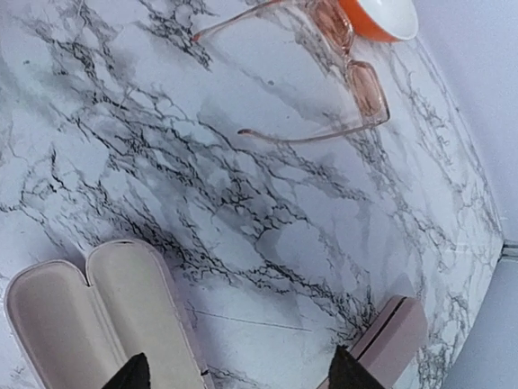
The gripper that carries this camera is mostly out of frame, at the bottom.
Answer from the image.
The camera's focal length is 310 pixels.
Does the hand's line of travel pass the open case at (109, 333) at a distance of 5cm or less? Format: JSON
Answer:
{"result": false}
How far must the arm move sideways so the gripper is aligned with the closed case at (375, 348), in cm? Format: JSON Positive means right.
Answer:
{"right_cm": 13.7}
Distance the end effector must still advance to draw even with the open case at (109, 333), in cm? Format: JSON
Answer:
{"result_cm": 7.6}
